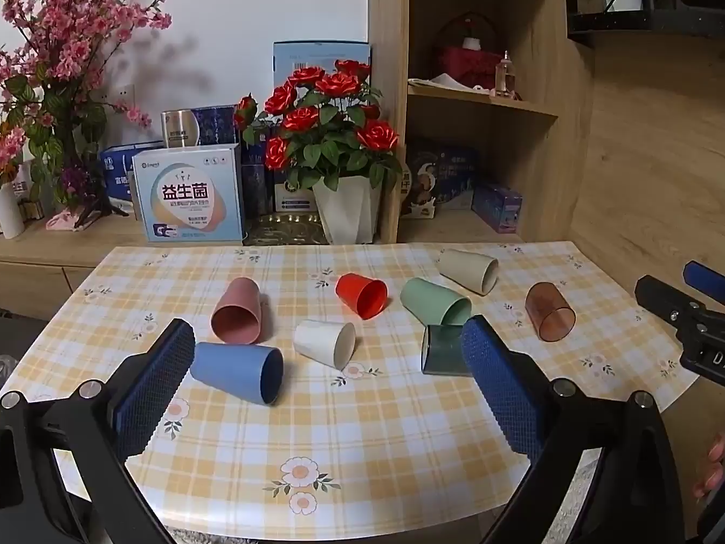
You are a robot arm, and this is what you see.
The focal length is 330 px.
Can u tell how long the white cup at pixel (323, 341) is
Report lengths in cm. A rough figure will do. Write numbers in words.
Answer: Eight centimetres.
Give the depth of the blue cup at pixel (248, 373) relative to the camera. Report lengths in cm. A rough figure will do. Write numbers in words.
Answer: Thirty-two centimetres.
